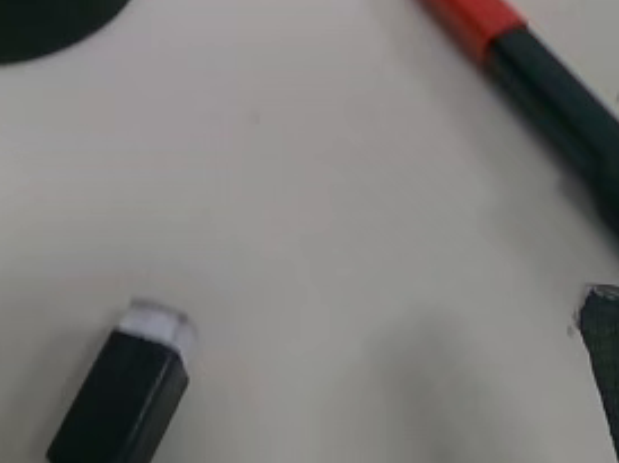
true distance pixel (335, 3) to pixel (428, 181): 0.052 meters
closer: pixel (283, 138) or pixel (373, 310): Pixel (373, 310)
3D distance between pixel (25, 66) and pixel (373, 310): 0.096 meters
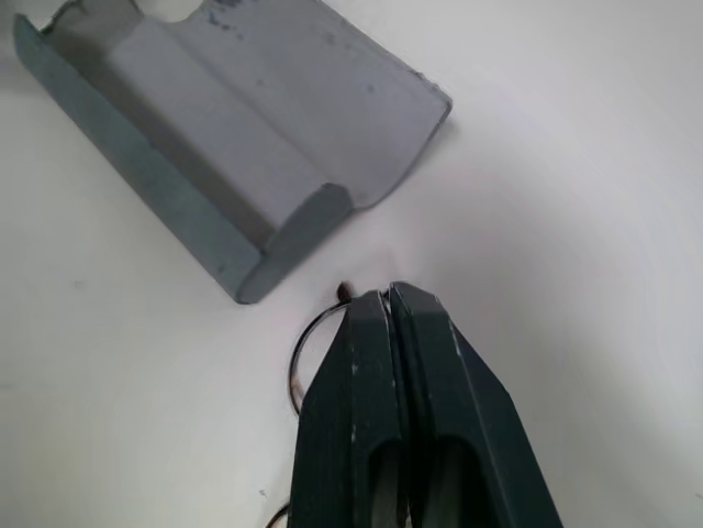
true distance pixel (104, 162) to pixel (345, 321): 0.162 meters
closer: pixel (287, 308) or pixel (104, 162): Pixel (287, 308)
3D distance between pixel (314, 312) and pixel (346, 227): 0.038 meters
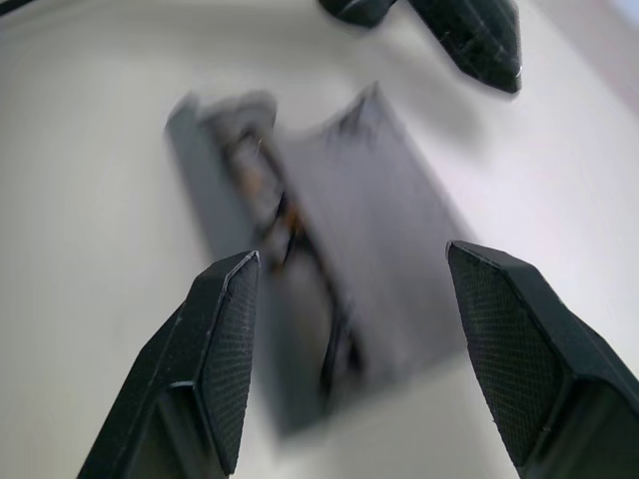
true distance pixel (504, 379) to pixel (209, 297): 0.056 meters
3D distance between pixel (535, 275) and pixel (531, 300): 0.008 meters
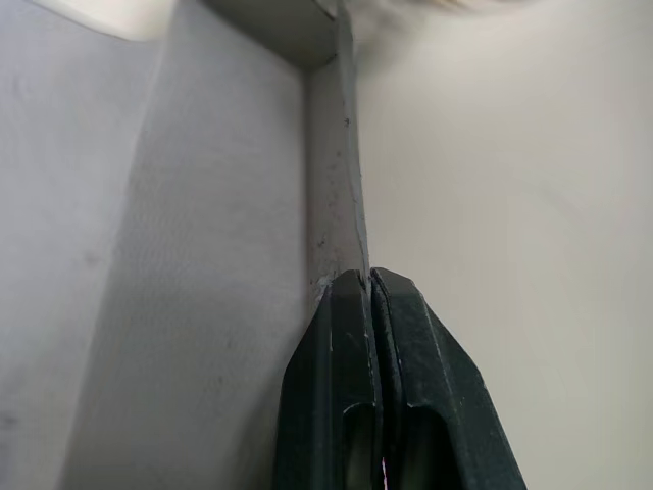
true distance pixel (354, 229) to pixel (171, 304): 0.046 meters
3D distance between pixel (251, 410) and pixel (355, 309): 0.033 meters
